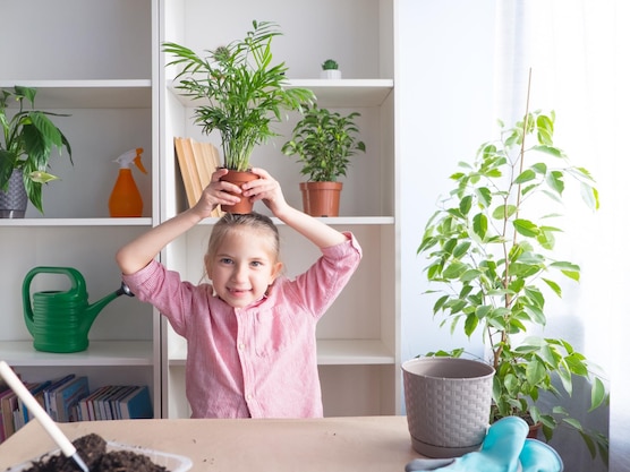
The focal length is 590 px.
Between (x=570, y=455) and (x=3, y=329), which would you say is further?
(x=3, y=329)

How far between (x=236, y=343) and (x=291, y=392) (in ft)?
0.65

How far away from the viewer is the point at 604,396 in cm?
158

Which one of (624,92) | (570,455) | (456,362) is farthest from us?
(570,455)

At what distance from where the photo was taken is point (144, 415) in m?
2.13

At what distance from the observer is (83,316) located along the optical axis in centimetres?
204

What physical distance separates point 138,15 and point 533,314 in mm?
1761

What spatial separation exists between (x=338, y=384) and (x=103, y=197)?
1.16 meters

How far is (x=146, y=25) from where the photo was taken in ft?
7.34

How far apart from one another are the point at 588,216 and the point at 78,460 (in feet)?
5.01

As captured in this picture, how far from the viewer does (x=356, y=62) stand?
7.41ft

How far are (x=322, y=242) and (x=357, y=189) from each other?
0.76 meters

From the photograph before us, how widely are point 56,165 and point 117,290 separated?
21.5 inches

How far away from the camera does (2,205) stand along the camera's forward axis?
1908 mm

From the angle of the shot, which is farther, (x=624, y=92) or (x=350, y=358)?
(x=350, y=358)

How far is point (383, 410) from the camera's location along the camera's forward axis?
6.97 feet

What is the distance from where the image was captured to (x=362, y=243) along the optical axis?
2290 mm

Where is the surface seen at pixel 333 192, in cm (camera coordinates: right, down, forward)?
(6, -15, 200)

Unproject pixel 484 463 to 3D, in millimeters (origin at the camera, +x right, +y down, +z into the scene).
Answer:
(230, 310, 809)

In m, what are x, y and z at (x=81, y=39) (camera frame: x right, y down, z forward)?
(-0.89, -0.75, 2.23)

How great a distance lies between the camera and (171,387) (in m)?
1.93

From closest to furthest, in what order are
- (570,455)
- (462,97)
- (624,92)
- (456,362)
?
(456,362), (624,92), (570,455), (462,97)

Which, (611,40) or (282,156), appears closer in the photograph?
(611,40)
